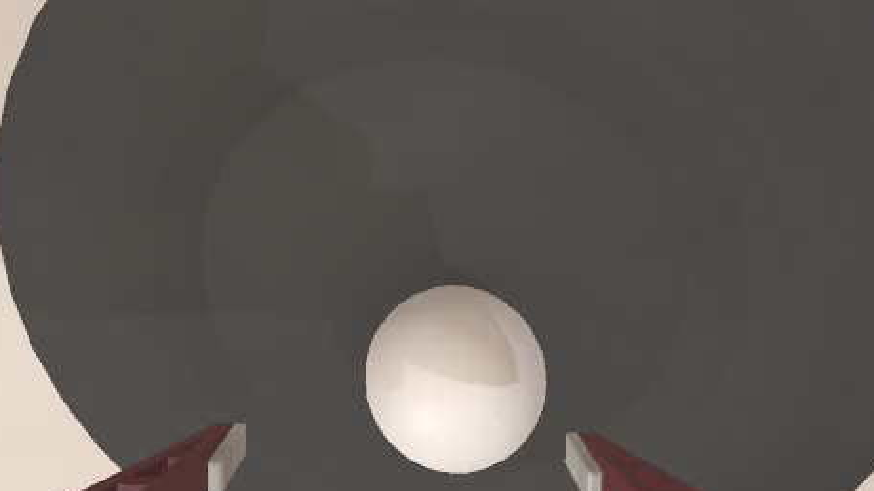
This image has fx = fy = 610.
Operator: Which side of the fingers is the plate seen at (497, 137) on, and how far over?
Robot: right 0.024 m
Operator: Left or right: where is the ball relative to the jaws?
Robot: right
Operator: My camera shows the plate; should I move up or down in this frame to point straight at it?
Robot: up
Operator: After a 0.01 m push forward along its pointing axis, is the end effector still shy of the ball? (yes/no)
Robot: yes
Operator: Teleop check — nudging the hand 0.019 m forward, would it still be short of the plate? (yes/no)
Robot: yes
